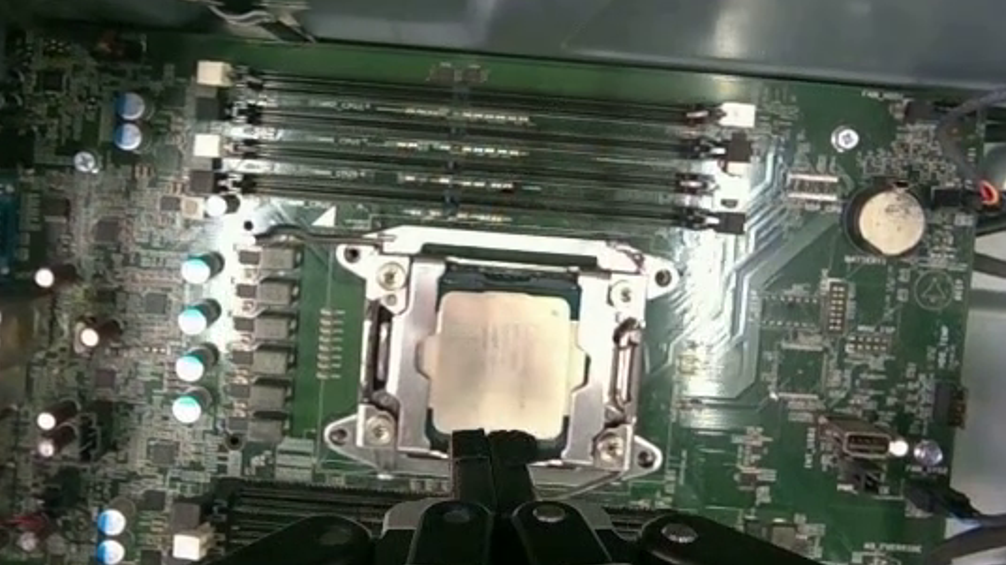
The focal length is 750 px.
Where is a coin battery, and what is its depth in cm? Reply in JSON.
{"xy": [883, 216], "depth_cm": 22.0}
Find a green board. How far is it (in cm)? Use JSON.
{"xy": [785, 342], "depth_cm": 22.7}
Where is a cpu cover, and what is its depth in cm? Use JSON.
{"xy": [381, 365], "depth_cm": 22.1}
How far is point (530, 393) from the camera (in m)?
0.219
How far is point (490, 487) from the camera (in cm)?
12.6
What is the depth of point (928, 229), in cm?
22.6
